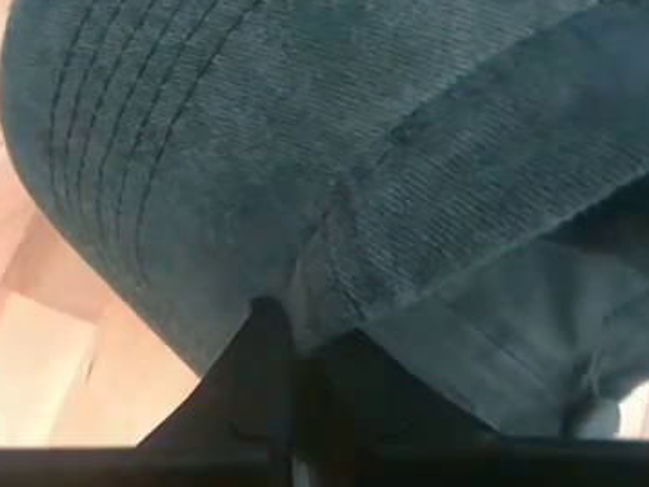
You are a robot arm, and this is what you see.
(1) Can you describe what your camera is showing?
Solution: A dark blue-green fabric cap with rows of stitching on its brim lies on a light wooden surface, with the dark tips of my gripper up against it.
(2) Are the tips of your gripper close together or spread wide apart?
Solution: The tips are close together.
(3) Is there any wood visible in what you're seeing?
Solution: Yes, there is a light wooden surface.
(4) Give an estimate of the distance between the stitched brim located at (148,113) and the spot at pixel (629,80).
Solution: approx. 76mm
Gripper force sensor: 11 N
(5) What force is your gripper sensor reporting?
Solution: 11 N
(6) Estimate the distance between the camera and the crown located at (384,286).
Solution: approx. 86mm
